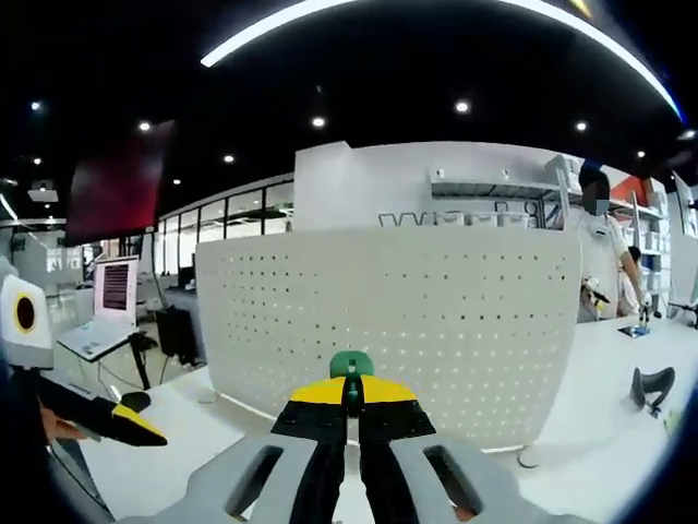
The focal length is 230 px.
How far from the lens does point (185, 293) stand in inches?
82.41

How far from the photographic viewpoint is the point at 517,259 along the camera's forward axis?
24.1 centimetres

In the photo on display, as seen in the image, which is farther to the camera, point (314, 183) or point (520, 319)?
point (314, 183)

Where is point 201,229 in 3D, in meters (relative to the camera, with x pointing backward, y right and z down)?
(-4.316, -3.399, -0.905)

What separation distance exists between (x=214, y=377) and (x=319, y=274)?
0.40 meters

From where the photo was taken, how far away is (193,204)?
14.264 feet

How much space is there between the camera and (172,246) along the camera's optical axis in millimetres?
4119

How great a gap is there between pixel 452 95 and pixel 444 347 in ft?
8.95

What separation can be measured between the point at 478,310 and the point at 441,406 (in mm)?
155

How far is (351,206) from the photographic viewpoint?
275.7 centimetres

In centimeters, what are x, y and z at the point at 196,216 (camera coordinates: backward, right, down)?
(-426.6, -353.6, -121.2)

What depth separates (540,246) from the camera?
0.749 feet

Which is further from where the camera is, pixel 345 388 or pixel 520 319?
pixel 520 319

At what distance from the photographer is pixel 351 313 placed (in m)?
0.32

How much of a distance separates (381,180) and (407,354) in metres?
2.69

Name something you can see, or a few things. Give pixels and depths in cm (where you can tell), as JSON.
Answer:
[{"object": "laptop", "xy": [107, 319]}, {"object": "small green-headed hook assembly", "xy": [351, 365], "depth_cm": 12.6}]

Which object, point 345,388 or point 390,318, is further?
point 390,318

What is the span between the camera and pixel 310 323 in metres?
0.34
